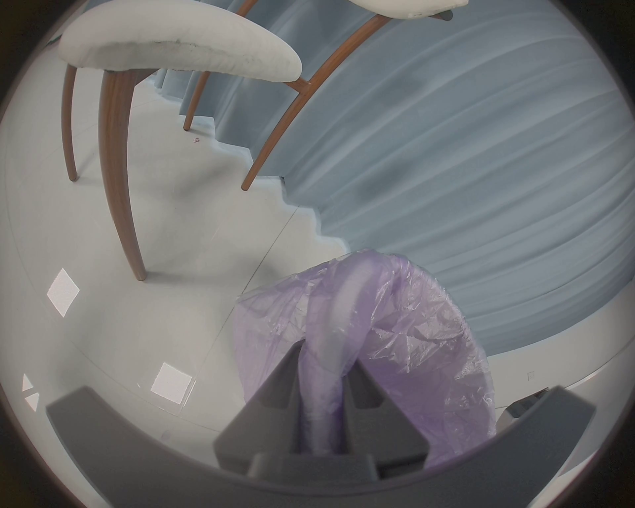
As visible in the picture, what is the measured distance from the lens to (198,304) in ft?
1.15

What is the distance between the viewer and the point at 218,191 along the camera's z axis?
18.93 inches

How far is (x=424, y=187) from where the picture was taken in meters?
0.49

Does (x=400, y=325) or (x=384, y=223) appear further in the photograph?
(x=384, y=223)

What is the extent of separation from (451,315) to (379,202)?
464mm

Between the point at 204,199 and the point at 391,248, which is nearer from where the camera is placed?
the point at 204,199

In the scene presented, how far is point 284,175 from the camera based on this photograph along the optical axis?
2.150ft

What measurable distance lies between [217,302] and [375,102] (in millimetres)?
694

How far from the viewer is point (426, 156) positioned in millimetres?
423

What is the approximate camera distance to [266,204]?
0.60 meters

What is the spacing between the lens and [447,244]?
24.64 inches

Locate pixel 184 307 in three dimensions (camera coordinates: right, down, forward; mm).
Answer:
(-309, 123, 326)

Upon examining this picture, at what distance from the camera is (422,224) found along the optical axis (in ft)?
1.92

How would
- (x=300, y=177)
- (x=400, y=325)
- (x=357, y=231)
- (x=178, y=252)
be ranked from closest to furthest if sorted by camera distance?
(x=400, y=325) → (x=178, y=252) → (x=300, y=177) → (x=357, y=231)

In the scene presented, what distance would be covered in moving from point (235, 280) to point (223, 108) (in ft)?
2.01

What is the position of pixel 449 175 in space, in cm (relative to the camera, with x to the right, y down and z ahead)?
(42.9, -25.7, 44.2)

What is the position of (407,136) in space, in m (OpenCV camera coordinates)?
(0.278, -0.364, 0.425)

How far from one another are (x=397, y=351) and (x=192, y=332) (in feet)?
1.36

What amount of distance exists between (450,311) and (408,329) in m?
0.05

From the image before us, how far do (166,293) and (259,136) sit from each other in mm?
593

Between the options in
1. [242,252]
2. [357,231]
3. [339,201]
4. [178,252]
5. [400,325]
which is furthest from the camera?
[357,231]

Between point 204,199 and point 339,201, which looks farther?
point 339,201

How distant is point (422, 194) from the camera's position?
1.761 feet
